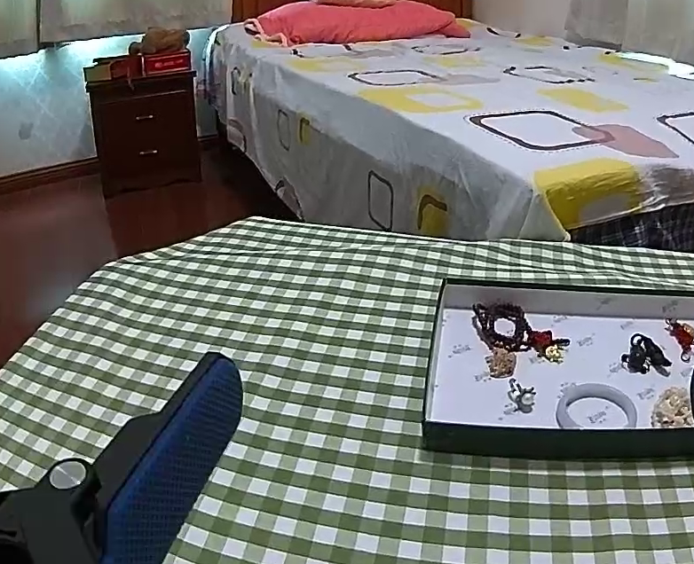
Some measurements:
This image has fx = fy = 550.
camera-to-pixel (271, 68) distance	1640 millimeters.
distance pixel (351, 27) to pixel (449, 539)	2127 millimeters.
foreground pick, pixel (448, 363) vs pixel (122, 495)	Pixel (122, 495).
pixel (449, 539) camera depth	343 millimeters.
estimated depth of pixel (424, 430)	401 millimeters.
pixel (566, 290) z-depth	542 millimeters.
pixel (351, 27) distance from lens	2088 millimeters.
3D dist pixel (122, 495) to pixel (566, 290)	535 millimeters.
